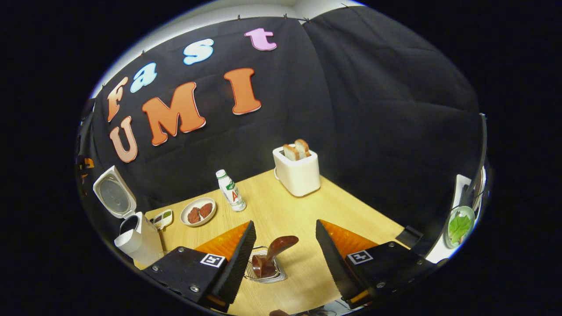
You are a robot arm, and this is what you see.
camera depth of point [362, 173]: 31.3 in
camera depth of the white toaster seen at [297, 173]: 18.2 in
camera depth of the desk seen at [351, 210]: 15.1 in
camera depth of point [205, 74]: 21.1 in
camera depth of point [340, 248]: 3.2 in
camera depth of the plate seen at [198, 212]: 21.3 in
